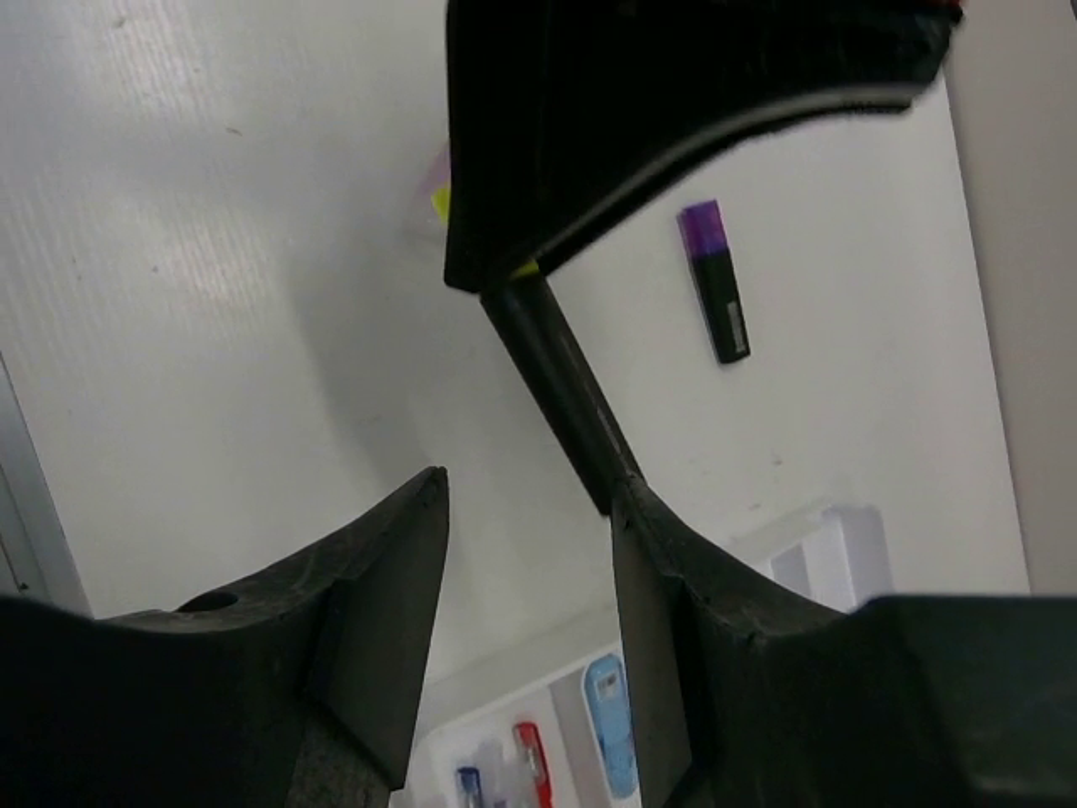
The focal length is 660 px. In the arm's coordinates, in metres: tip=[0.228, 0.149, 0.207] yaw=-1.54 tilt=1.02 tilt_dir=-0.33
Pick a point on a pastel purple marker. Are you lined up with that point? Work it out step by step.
Pastel purple marker: pixel (700, 219)
Going straight down, the gripper lands at: (340, 453)
Error right in the image ~ 0.215 m
Error up in the image ~ 0.145 m
Image right, in the arm's axes = (cos(yaw), sin(yaw)) = (cos(-1.54), sin(-1.54)) = (0.031, -1.000)
Image up, in the arm's axes = (-sin(yaw), cos(yaw)) = (1.000, 0.031)
Move = error right * image right + error up * image up = 0.215 * (0.031, -1.000) + 0.145 * (1.000, 0.031) = (0.152, -0.211) m
New position = tip + move = (0.228, 0.149) + (0.152, -0.211) = (0.380, -0.062) m
Length of the move = sqrt(0.152**2 + (-0.211)**2) = 0.260 m
Lined up (within 0.02 m)? 0.260 >= 0.02, so no
